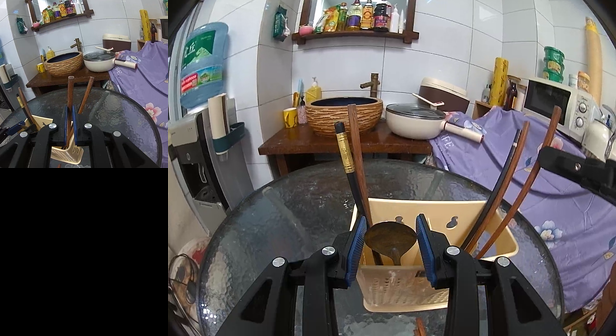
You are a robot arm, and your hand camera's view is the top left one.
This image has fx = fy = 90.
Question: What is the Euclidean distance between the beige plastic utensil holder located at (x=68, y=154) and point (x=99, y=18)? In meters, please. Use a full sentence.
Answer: Measured in 3D, the distance from the beige plastic utensil holder located at (x=68, y=154) to point (x=99, y=18) is 1.17 meters.

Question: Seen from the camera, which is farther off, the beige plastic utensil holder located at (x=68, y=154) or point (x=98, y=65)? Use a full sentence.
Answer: In terms of distance to the camera, between the beige plastic utensil holder located at (x=68, y=154) and point (x=98, y=65) the larger belongs to point (x=98, y=65).

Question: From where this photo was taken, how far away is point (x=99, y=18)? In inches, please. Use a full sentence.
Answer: Point (x=99, y=18) is at a depth of 34 inches.

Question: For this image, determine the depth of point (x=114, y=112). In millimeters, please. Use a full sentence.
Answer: The camera sees point (x=114, y=112) at a depth of 390 millimeters.

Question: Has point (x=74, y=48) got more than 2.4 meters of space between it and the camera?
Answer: No.

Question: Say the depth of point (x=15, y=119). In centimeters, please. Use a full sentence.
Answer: Relative to the camera, point (x=15, y=119) sits at a depth of 40 centimeters.

